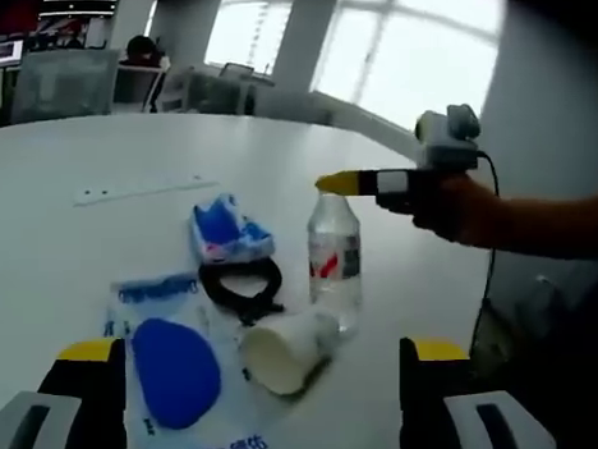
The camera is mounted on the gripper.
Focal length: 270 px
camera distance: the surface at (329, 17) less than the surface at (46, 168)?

No.

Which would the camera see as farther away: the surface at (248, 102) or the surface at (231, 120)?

Farther: the surface at (248, 102)

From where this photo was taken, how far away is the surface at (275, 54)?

About 303.0 centimeters.

